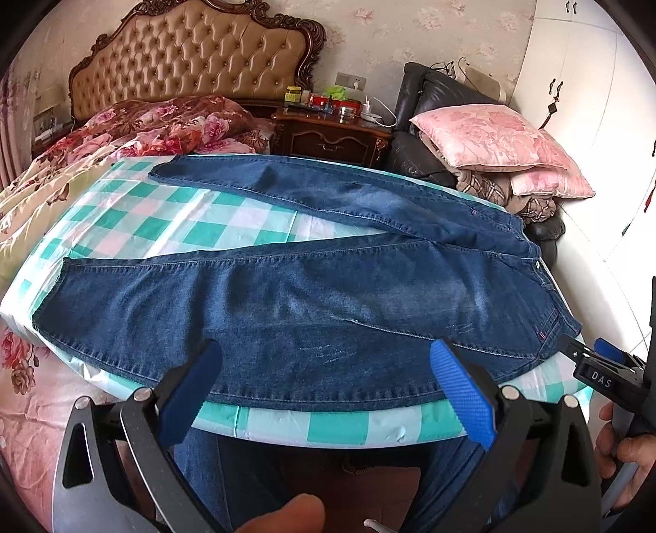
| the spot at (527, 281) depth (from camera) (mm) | 365 |
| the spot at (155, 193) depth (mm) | 427 |
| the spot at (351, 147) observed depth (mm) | 1087 |
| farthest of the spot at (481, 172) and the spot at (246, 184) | spot at (481, 172) |
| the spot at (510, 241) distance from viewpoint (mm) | 426 |
